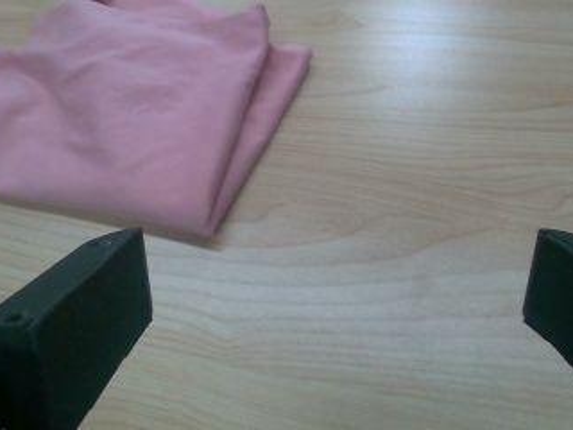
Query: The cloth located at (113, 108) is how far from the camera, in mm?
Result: ~221 millimetres
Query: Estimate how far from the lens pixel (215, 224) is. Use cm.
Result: ~20 centimetres
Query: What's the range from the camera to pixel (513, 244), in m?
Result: ~0.19 metres
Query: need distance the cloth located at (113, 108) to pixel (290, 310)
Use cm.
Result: ~15 centimetres
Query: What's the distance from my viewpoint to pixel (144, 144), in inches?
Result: ~8 inches
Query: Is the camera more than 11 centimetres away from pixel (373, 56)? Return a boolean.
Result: true
